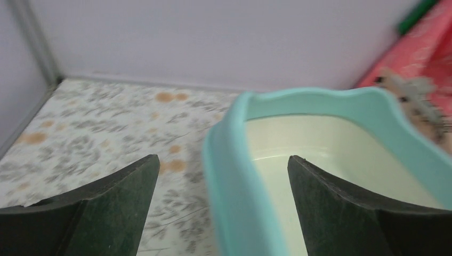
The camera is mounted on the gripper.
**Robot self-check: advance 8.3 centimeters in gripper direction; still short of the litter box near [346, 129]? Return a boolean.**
true

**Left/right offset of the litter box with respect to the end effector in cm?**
22.5 centimeters to the right

